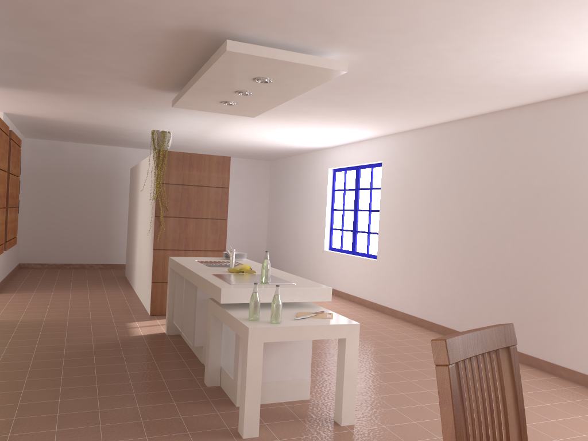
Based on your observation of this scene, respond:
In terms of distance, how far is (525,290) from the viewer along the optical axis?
16.1ft

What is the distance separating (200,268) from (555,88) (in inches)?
134

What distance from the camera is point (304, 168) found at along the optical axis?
9.90 m

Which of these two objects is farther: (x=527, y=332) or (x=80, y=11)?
(x=527, y=332)

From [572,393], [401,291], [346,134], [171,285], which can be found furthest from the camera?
[346,134]

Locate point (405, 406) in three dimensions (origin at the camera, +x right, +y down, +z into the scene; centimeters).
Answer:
(79, 131, 359)

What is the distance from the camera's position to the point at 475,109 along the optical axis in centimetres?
531

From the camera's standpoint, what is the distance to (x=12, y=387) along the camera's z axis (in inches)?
140

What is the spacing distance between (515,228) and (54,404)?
4.28 m

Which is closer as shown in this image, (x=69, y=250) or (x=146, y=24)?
(x=146, y=24)

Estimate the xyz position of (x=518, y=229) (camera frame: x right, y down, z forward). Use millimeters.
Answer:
(2208, 93, 5002)

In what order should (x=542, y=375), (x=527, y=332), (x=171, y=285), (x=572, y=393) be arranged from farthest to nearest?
(x=171, y=285) > (x=527, y=332) > (x=542, y=375) > (x=572, y=393)

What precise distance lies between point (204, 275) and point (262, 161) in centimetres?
785

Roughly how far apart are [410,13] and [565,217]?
8.67 ft

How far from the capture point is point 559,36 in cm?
315

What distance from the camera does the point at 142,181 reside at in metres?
7.51

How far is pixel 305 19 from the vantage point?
3085 mm

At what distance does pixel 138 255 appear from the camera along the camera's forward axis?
7.57m

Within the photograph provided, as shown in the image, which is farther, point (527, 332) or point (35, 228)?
point (35, 228)

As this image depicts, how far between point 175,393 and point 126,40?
2547mm

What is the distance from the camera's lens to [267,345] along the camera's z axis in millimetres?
3496

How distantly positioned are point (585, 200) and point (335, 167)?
473 cm

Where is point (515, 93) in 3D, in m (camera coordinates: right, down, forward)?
(1.99, -1.14, 4.58)
